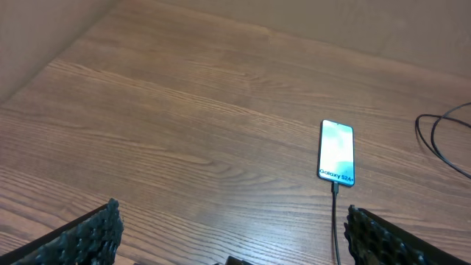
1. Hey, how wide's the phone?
The breadth of the phone is about 7.8 cm.
